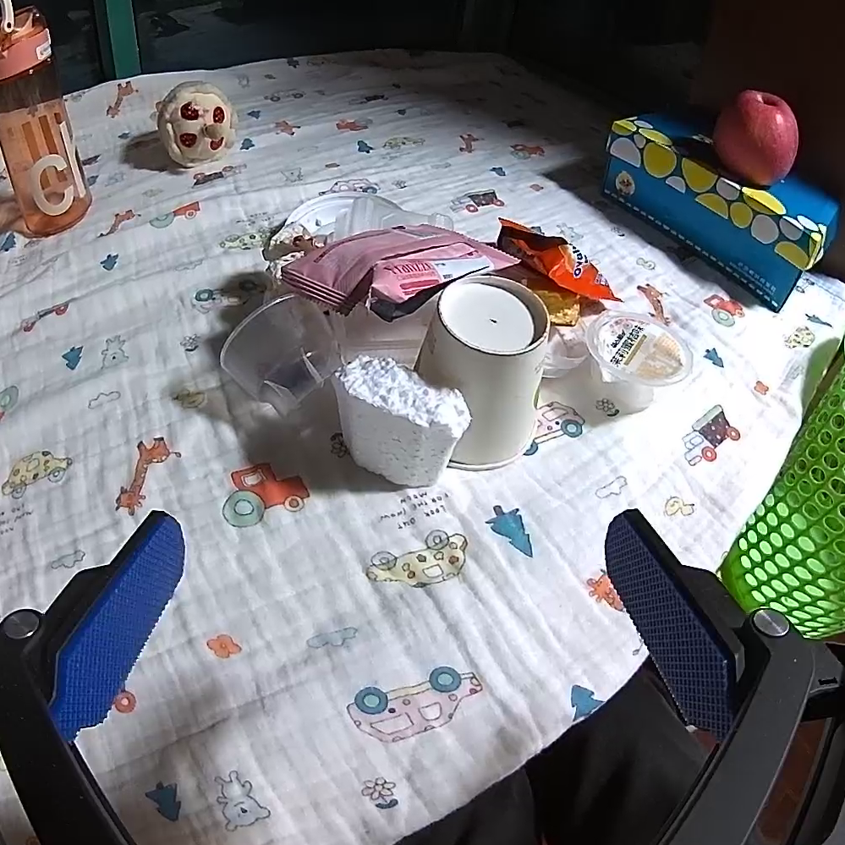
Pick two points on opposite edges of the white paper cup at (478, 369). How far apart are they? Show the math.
True size ≈ 10.0 cm
Edge pixels: (464, 467), (493, 277)
Apparent size = √((493 − 464)² + (467 − 277)²) = 192 px
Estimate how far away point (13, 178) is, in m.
0.355
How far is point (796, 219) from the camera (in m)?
0.323
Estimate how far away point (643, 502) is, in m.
0.257
